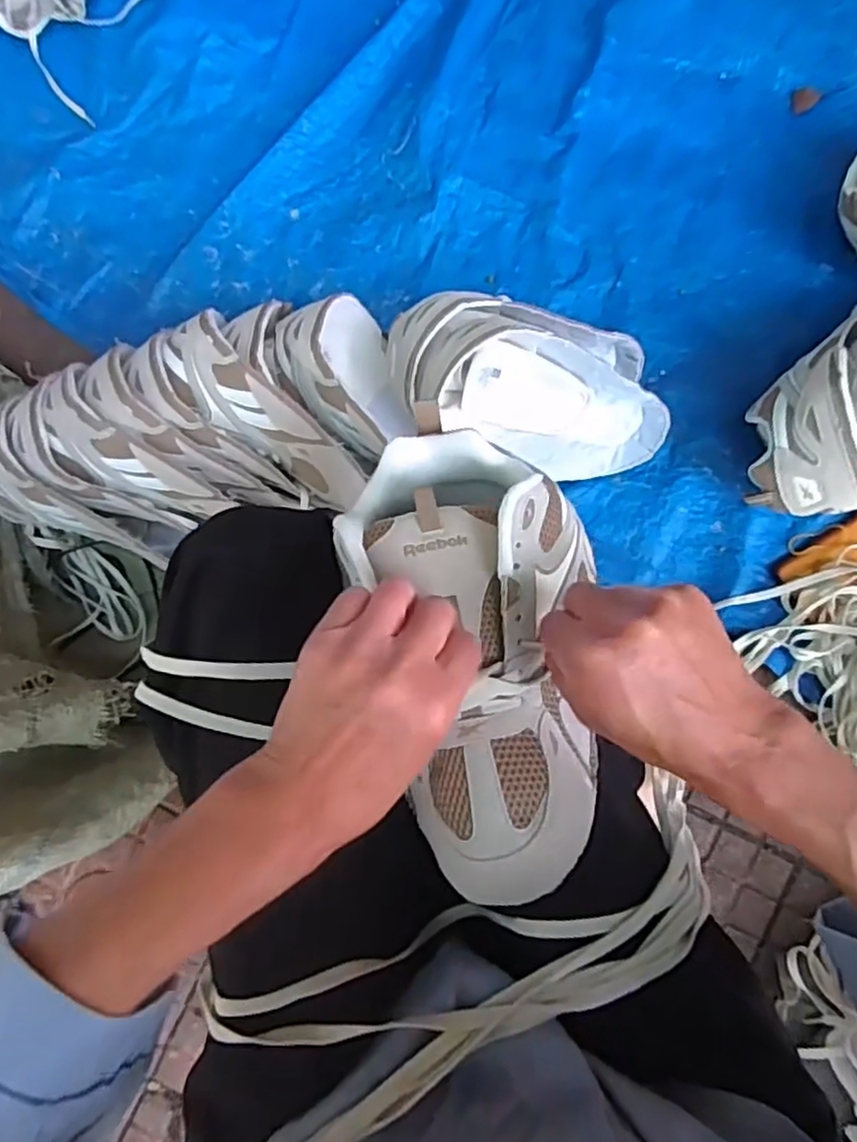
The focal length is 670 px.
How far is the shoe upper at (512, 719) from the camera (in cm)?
35.9
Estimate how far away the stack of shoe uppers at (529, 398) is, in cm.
67.2
